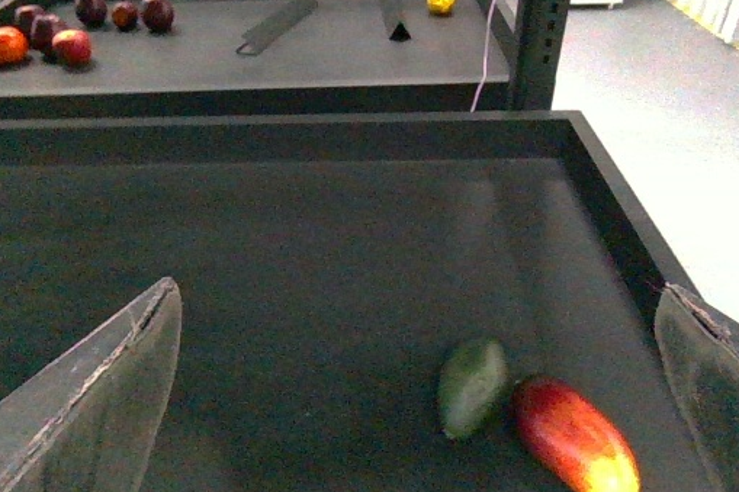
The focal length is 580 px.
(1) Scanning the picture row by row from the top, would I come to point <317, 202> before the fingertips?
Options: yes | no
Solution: yes
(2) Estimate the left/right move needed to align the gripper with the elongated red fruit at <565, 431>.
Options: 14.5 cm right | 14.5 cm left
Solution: 14.5 cm right
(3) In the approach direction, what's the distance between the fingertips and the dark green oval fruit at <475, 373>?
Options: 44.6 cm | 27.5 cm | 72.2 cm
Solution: 27.5 cm
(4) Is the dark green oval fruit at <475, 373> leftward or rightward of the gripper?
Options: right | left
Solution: right
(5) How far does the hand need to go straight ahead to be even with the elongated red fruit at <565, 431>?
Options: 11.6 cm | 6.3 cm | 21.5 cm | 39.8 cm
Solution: 21.5 cm
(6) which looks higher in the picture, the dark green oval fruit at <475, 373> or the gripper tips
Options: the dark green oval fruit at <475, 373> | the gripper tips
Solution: the gripper tips
